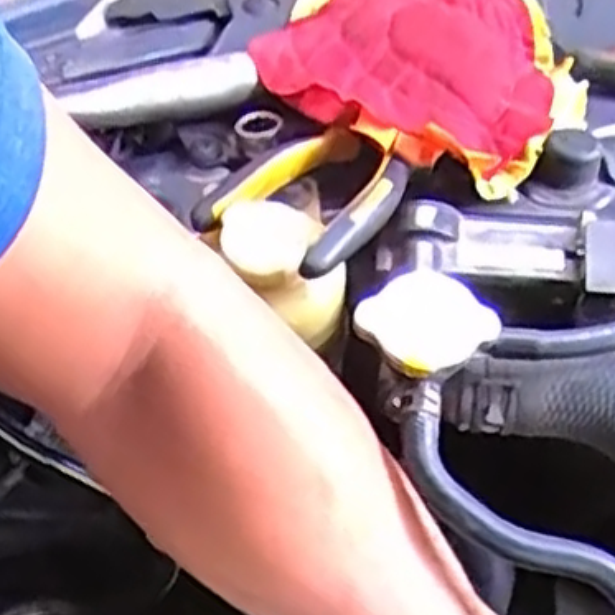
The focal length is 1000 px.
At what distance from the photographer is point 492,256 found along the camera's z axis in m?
0.472

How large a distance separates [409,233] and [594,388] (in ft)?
0.372

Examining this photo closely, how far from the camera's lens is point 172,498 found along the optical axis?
365 mm

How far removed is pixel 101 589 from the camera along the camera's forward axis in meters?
0.628

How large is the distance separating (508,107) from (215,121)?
0.156 m

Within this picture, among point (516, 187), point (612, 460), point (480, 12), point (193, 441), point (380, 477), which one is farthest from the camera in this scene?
point (480, 12)

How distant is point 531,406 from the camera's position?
1.426 ft

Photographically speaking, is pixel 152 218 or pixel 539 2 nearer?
pixel 152 218

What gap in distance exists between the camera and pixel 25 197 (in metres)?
0.307

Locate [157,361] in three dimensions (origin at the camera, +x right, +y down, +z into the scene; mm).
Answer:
(-51, 19, 347)

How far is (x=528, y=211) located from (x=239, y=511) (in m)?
0.231

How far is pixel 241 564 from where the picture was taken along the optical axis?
0.376 meters

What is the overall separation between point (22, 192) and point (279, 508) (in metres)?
0.141

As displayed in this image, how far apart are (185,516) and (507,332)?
0.494 ft

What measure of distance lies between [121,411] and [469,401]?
0.513 feet

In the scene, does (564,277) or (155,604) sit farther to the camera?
(155,604)

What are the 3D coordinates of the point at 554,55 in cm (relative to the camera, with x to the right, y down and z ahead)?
(14.4, -14.7, 58.6)

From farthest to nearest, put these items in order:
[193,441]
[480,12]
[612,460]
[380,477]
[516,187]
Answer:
[480,12]
[516,187]
[612,460]
[380,477]
[193,441]

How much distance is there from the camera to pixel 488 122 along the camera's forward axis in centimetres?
52.4

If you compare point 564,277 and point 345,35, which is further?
point 345,35

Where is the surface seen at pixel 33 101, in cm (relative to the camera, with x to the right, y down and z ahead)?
(-8.4, -6.3, 32.0)

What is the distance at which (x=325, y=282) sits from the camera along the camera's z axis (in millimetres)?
461

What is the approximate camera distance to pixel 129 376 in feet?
1.167
